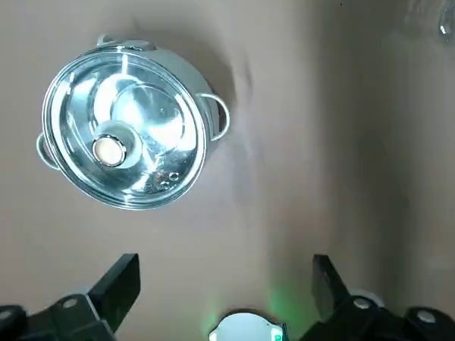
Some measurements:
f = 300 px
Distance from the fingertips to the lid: 30 centimeters.
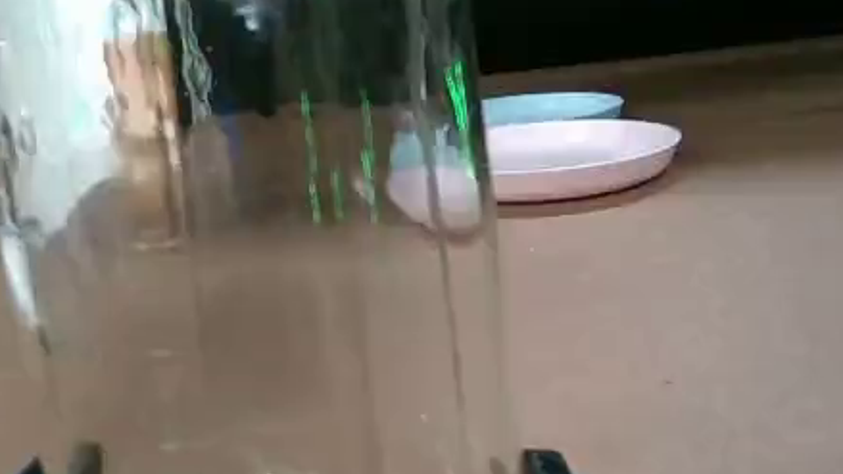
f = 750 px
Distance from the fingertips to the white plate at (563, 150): 44 centimeters.
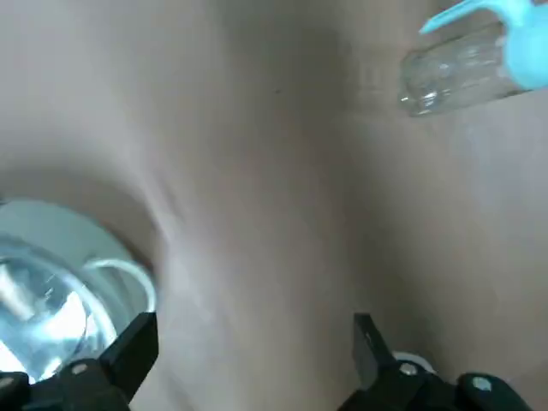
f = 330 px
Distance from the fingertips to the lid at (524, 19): 30 centimeters.
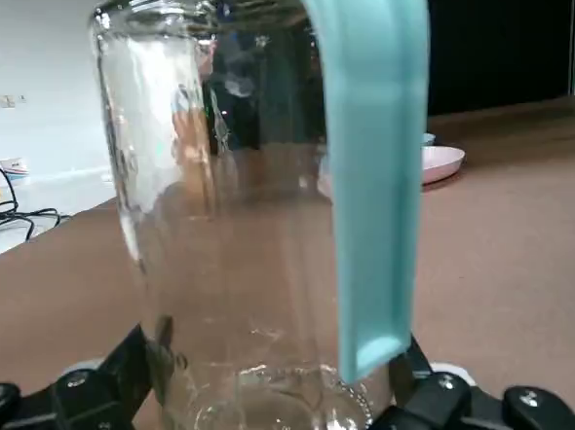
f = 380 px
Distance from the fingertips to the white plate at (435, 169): 35 centimeters.
